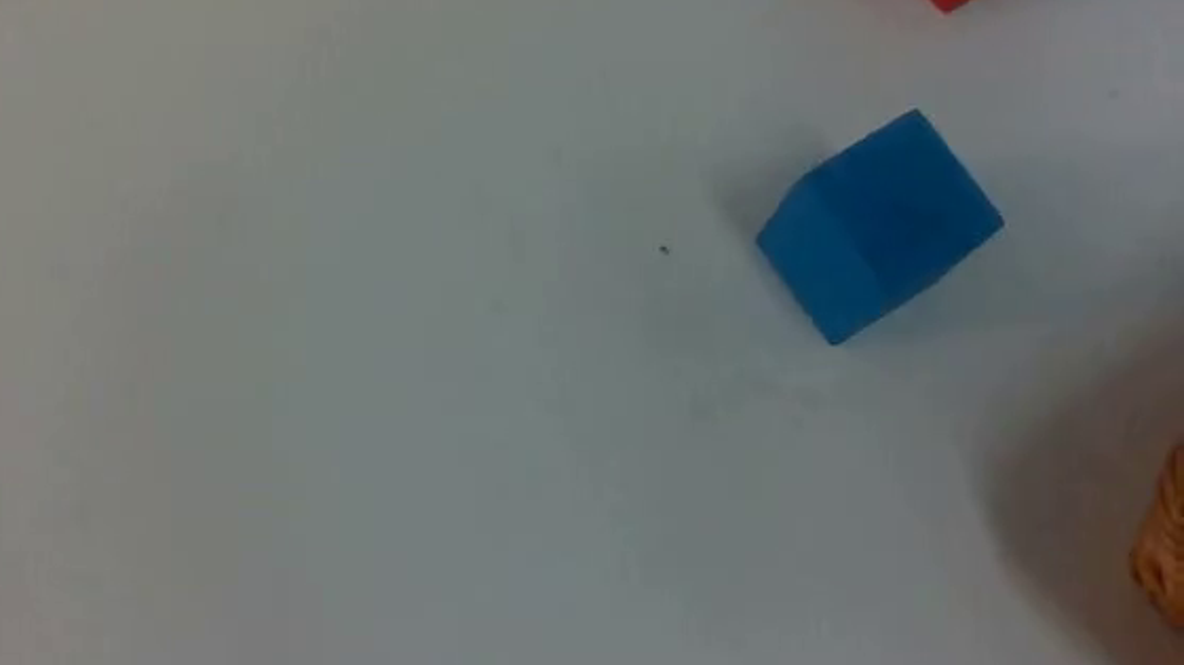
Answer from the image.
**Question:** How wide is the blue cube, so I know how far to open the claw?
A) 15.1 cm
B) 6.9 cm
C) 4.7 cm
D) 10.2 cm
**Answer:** B

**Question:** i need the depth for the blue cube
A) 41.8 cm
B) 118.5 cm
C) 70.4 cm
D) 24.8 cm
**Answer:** A

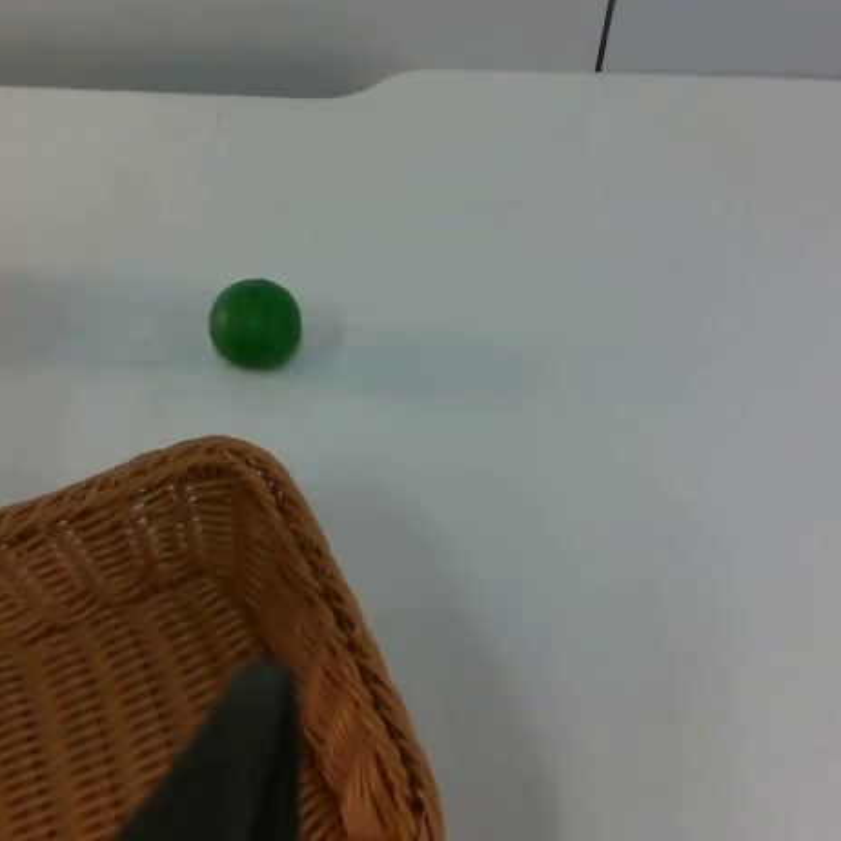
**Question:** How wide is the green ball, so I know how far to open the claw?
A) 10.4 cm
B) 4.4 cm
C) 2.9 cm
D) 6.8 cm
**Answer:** B

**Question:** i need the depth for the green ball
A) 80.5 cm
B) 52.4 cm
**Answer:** B

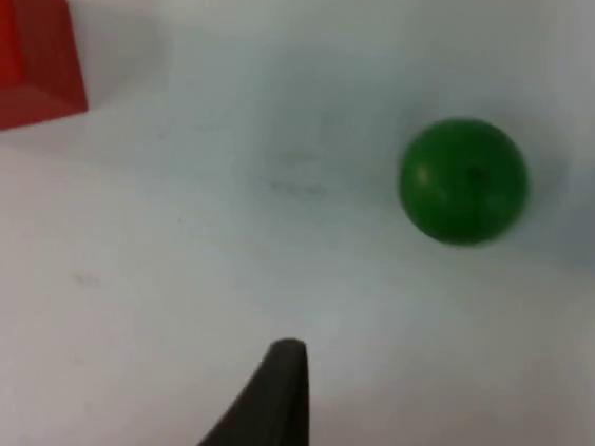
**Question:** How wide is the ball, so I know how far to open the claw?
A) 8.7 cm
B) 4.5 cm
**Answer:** B

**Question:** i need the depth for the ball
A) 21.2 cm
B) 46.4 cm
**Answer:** A

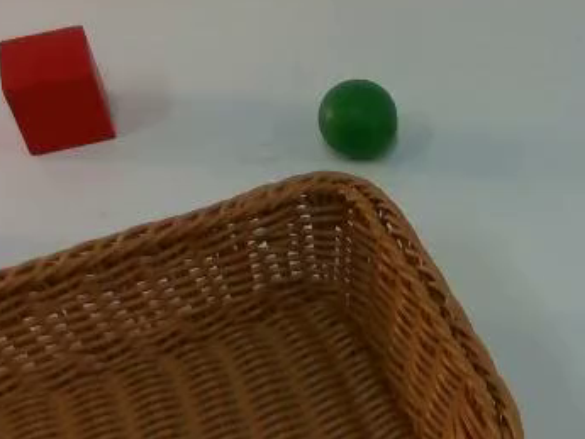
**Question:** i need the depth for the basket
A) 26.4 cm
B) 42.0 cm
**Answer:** B

